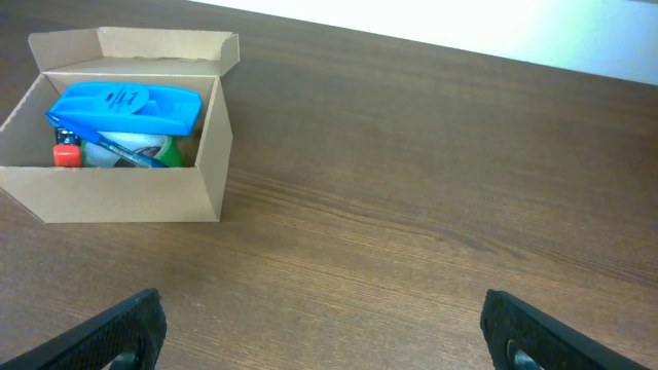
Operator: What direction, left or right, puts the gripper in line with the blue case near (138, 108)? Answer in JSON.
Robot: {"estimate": "left"}
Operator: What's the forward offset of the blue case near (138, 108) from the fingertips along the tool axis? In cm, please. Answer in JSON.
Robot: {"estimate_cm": 26.4}
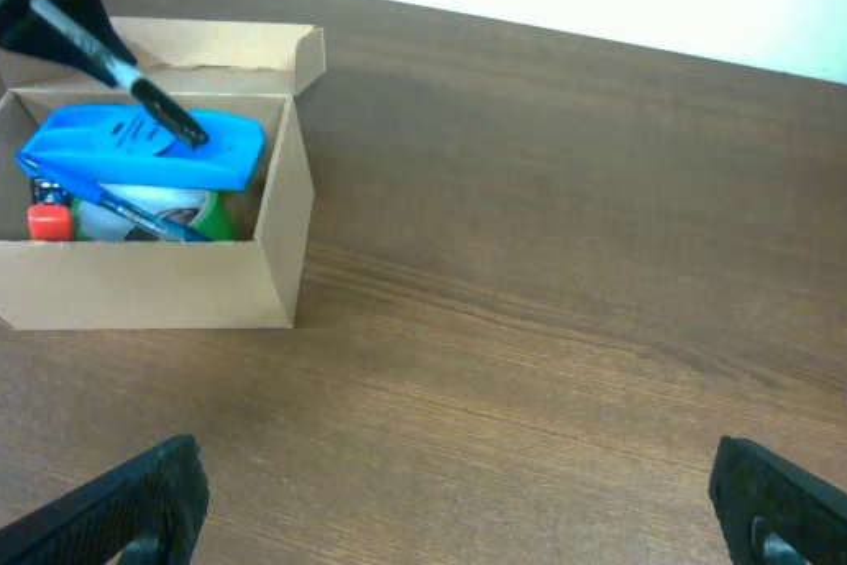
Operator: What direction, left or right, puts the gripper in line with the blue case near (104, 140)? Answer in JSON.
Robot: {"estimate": "left"}
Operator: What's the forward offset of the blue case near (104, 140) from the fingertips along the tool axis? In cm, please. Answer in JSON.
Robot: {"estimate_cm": 26.8}
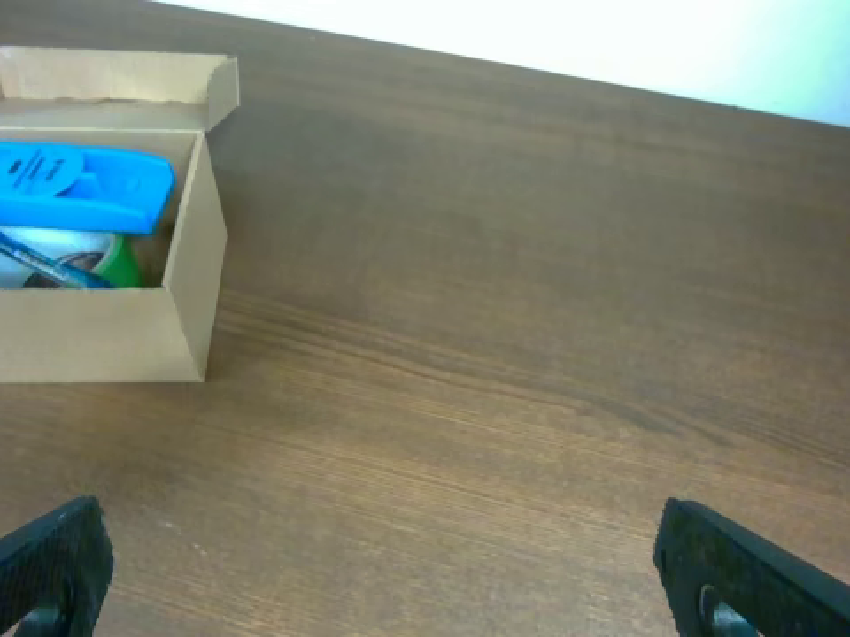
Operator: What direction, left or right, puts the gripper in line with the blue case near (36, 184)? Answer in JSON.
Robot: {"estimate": "left"}
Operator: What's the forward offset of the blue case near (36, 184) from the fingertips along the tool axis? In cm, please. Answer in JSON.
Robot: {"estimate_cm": 26.4}
